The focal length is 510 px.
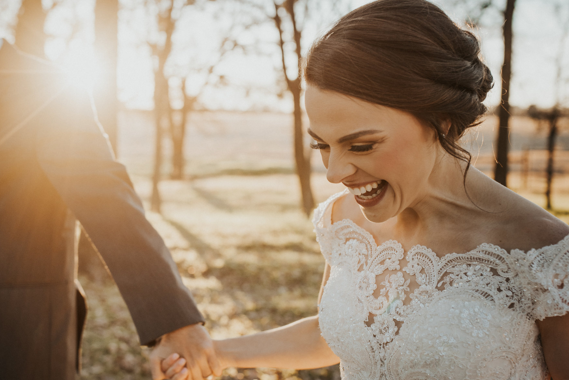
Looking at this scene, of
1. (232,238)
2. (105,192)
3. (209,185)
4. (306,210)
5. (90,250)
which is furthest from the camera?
(209,185)

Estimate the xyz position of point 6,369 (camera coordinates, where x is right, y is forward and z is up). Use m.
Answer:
(-1.26, 2.19, -0.82)

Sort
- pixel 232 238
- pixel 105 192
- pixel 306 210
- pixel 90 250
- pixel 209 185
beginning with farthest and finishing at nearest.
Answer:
pixel 209 185, pixel 306 210, pixel 232 238, pixel 90 250, pixel 105 192

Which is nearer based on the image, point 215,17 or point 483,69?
point 483,69

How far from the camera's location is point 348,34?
1830 mm

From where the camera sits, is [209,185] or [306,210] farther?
[209,185]

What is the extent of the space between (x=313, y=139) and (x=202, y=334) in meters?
1.08

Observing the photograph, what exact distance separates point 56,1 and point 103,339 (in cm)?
1526

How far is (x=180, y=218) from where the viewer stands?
65.8 feet

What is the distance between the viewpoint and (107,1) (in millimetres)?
8252

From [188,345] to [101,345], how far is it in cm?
517

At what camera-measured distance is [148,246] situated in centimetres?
224

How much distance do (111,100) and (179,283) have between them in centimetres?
729

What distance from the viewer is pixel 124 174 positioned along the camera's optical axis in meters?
2.39

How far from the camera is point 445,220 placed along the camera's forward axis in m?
1.99

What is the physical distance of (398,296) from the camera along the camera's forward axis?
6.41 feet

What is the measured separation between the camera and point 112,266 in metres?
2.22

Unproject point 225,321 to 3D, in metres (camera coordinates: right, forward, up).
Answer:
(-0.99, 8.32, -2.19)

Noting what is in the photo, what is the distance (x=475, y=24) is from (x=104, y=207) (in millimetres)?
1817

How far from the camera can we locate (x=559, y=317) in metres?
1.72

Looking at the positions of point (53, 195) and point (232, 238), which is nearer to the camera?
point (53, 195)

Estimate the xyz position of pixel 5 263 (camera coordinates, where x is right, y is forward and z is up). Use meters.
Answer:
(-1.29, 2.22, -0.34)

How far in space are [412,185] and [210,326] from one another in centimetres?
680
